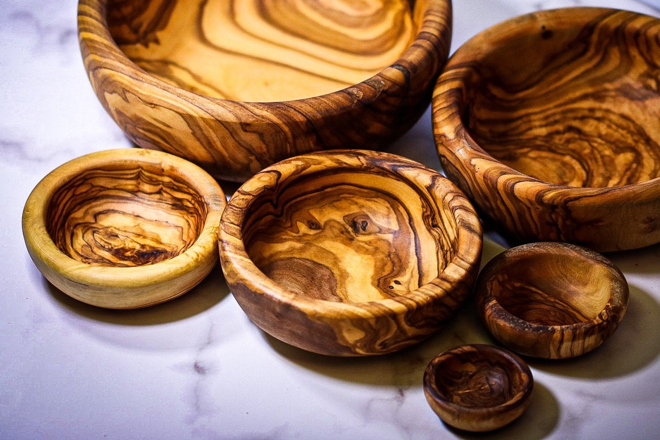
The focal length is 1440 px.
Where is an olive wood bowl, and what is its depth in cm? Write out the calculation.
Pixel: (264, 31)
Edges: (80, 37), (448, 28)
Span in the image = √((448 − 80)² + (37 − 28)²) = 368 px
True span ≈ 17.8 cm
Distance = focal length × true span / span in the image = 1440 × 17.8 / 368 = 69.7 cm
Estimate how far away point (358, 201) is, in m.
0.62
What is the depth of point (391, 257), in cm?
60.9
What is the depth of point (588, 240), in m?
0.59
